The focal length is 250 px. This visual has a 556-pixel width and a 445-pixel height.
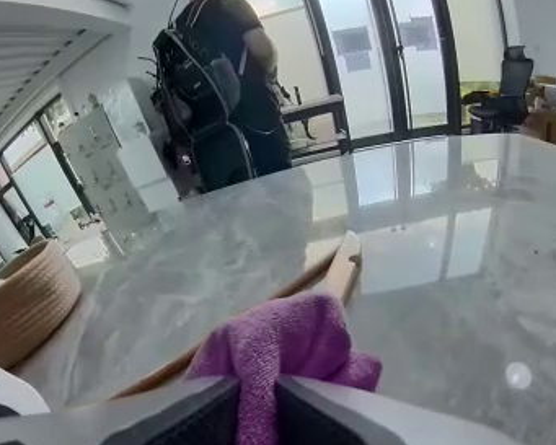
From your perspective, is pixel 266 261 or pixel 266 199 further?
pixel 266 199

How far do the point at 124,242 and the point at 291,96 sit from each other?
296.4cm

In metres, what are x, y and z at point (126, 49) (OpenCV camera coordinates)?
(-1.779, -2.176, 2.430)

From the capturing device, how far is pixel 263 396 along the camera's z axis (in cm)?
9.1

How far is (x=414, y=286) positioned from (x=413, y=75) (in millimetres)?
3614

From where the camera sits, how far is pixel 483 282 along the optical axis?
16.3 centimetres

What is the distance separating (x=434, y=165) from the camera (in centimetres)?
38.8

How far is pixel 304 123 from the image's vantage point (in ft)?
7.42

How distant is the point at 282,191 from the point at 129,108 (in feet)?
9.24

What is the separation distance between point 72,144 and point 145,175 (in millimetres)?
1192

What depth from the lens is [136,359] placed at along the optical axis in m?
0.17

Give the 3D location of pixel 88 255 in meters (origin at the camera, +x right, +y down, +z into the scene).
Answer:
(-0.413, 0.061, 0.449)

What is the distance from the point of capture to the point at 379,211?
0.30 m

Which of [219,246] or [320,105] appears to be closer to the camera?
[219,246]

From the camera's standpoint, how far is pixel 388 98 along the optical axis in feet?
9.69

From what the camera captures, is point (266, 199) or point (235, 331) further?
point (266, 199)

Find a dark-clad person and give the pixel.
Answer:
(219, 52)

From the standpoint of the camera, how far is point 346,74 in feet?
9.41
